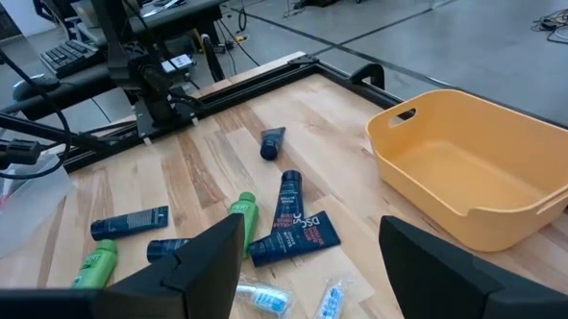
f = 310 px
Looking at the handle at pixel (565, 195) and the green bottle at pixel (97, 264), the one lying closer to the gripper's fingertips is the handle.
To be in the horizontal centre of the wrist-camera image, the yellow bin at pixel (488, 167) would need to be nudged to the left.
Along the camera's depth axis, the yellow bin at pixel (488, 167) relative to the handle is farther.
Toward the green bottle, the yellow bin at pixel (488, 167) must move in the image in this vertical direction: down.
